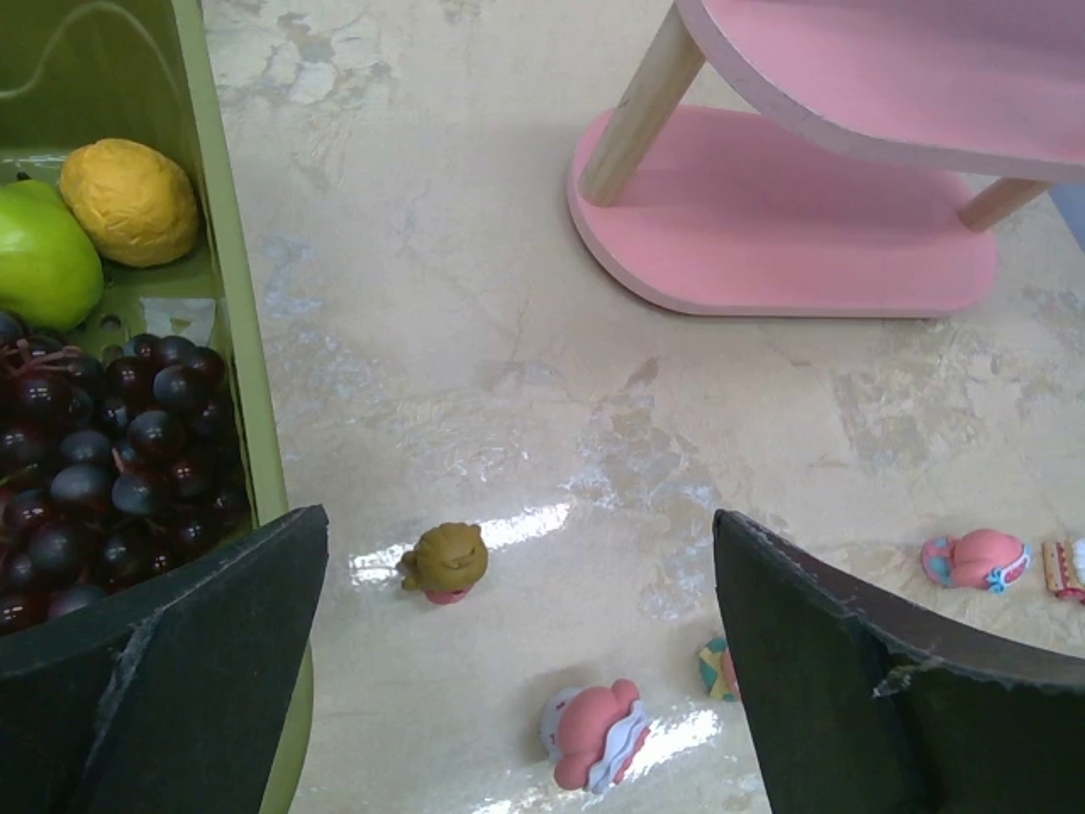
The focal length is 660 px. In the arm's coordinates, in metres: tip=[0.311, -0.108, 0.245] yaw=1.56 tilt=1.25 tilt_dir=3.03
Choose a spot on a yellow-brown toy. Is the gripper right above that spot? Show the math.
Yellow-brown toy: at (446, 563)
Where the gripper would land: (414, 616)
Error right in the picture: about 0.009 m
Error up in the picture: about 0.021 m
Picture right, in the arm's axes = (cos(yaw), sin(yaw)) = (cos(1.56), sin(1.56)) = (0.011, 1.000)
Picture up, in the arm's axes = (-sin(yaw), cos(yaw)) = (-1.000, 0.011)
Move = error right * picture right + error up * picture up = 0.009 * (0.011, 1.000) + 0.021 * (-1.000, 0.011) = (-0.021, 0.009) m
New position = tip + move = (0.311, -0.108) + (-0.021, 0.009) = (0.290, -0.099) m
Length of the move = sqrt((-0.021)^2 + 0.009^2) = 0.023 m
Lined up (within 0.02 m)? 0.023 >= 0.02, so no
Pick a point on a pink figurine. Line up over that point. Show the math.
Pink figurine: at (989, 560)
Where the gripper would land: (414, 616)
Error right in the picture: about 0.360 m
Error up in the picture: about 0.038 m
Picture right, in the arm's axes = (cos(yaw), sin(yaw)) = (cos(1.56), sin(1.56)) = (0.011, 1.000)
Picture up, in the arm's axes = (-sin(yaw), cos(yaw)) = (-1.000, 0.011)
Move = error right * picture right + error up * picture up = 0.360 * (0.011, 1.000) + 0.038 * (-1.000, 0.011) = (-0.034, 0.360) m
New position = tip + move = (0.311, -0.108) + (-0.034, 0.360) = (0.277, 0.252) m
Length of the move = sqrt((-0.034)^2 + 0.360^2) = 0.362 m
Lined up before the move (within 0.02 m)? 0.362 >= 0.02, so no
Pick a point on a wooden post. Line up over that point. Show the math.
Wooden post: at (672, 60)
Where the gripper would land: (414, 616)
Error right in the picture: about 0.099 m
Error up in the picture: about 0.270 m
Picture right, in the arm's axes = (cos(yaw), sin(yaw)) = (cos(1.56), sin(1.56)) = (0.011, 1.000)
Picture up, in the arm's axes = (-sin(yaw), cos(yaw)) = (-1.000, 0.011)
Move = error right * picture right + error up * picture up = 0.099 * (0.011, 1.000) + 0.270 * (-1.000, 0.011) = (-0.269, 0.102) m
New position = tip + move = (0.311, -0.108) + (-0.269, 0.102) = (0.042, -0.006) m
Length of the move = sqrt((-0.269)^2 + 0.102^2) = 0.288 m
Lined up before the move (within 0.02 m)? 0.288 >= 0.02, so no
